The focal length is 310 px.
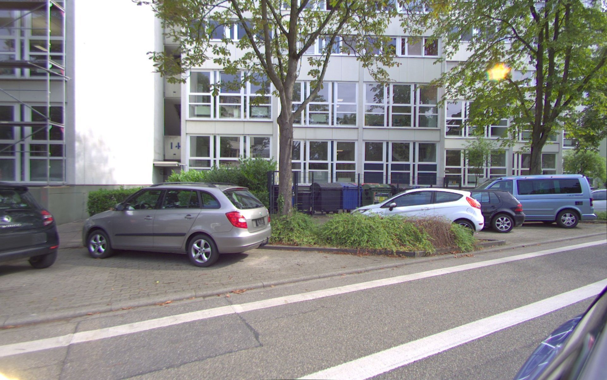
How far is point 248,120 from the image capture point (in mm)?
18639

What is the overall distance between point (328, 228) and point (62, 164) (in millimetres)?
10011

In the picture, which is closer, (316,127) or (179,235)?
(179,235)

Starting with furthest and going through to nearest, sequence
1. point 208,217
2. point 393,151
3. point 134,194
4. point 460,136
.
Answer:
point 460,136 → point 393,151 → point 134,194 → point 208,217

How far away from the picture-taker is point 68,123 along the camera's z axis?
11.5 meters

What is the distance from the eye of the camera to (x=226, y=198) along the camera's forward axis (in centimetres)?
578

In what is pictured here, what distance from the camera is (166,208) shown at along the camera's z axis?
6024 mm

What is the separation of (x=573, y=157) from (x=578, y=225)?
918 inches

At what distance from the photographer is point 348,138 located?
2056 centimetres

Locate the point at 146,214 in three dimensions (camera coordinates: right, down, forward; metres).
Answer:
(-2.96, 0.53, 6.08)

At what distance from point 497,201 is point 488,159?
16602mm

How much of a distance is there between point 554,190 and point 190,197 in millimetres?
13154

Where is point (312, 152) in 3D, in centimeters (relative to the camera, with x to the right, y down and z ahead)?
(104, -265, 2553)

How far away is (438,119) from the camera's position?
24.3 m

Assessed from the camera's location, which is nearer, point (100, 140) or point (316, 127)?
point (100, 140)

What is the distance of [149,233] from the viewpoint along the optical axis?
6.04 meters

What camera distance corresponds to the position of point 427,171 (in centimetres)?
2075

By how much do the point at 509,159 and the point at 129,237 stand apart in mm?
27445

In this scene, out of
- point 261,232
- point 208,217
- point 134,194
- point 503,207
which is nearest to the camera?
point 208,217

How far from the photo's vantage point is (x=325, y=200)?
14.1m

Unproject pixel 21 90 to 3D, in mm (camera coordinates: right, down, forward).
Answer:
(-10152, -3360, 11475)

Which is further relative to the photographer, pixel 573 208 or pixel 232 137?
pixel 232 137

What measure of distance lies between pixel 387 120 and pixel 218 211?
1719 centimetres
